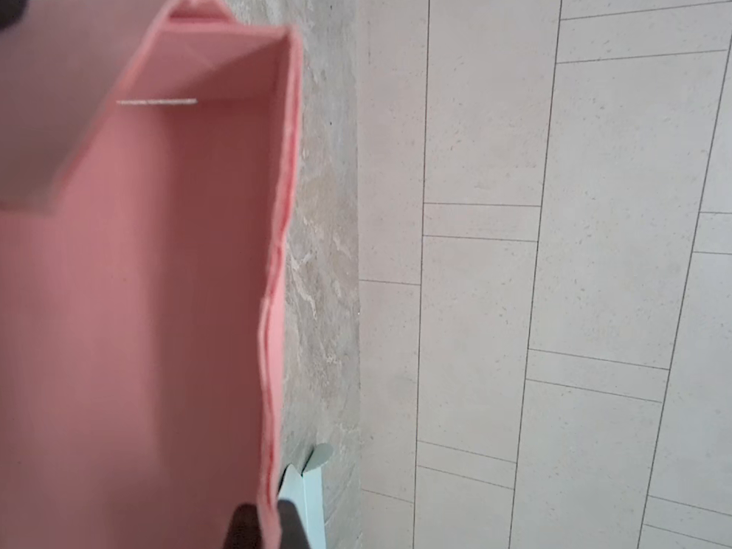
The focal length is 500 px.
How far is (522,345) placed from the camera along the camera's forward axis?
650 mm

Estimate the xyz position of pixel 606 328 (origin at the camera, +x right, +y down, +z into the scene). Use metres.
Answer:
(0.252, 0.054, 0.624)

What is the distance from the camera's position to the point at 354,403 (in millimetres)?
655

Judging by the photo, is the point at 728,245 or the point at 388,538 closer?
the point at 728,245

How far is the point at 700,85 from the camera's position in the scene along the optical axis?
0.532 meters

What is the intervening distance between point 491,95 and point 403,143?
10.2 cm

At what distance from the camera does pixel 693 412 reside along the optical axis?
0.634 metres

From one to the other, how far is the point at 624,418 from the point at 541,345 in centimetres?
11.4

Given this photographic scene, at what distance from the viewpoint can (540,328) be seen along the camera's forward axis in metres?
0.640

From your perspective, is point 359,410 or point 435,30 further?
point 359,410

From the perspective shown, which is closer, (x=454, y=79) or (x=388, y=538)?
(x=454, y=79)

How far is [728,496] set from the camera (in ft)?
2.154

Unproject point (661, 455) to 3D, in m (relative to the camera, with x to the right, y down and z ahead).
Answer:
(0.317, 0.186, 0.657)

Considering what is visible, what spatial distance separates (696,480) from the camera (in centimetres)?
65.8

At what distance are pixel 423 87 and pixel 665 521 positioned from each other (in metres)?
0.543

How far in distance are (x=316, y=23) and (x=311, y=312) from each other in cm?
23.8

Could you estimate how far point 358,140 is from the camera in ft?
1.988
